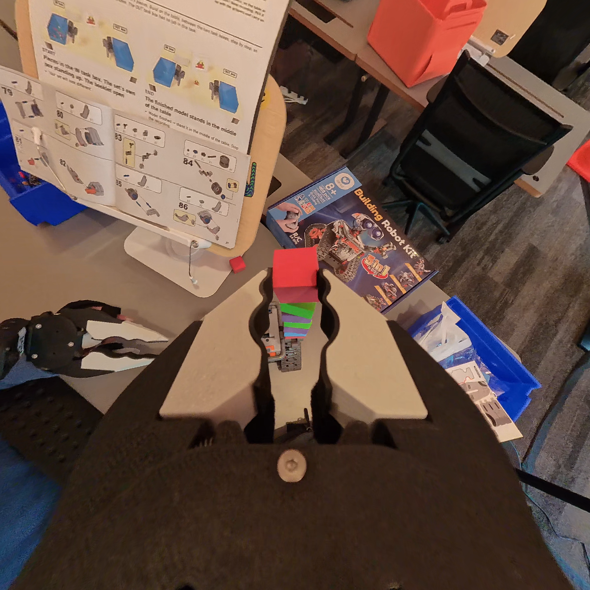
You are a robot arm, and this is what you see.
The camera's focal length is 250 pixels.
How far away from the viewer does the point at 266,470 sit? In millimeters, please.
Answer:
around 49 mm
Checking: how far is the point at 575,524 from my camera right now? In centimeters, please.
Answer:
around 144.5 cm
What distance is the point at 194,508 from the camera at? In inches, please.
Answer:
around 1.7 in
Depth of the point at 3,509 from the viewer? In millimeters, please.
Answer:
around 338 mm
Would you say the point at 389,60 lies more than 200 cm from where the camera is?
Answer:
no
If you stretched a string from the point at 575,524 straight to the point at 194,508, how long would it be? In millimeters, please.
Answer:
around 2528 mm
